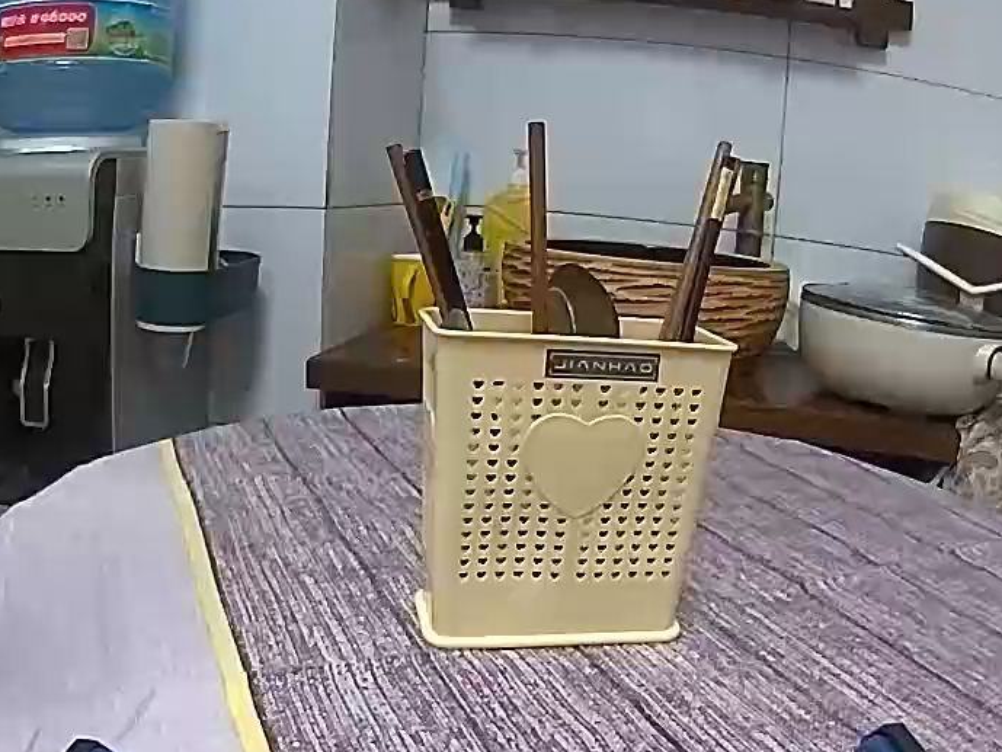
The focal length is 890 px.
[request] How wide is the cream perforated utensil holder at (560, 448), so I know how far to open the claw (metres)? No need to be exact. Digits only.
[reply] 0.13
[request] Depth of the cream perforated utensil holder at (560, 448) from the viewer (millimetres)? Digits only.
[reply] 402
